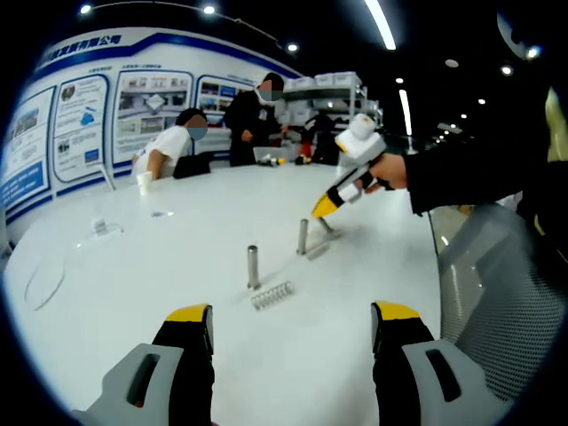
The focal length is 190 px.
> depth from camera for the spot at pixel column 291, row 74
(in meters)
2.780m
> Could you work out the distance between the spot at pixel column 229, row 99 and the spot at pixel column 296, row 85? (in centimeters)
102.2cm
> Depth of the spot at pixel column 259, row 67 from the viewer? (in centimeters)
220.1cm
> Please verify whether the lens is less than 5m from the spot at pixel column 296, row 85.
yes
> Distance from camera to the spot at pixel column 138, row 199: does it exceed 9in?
yes
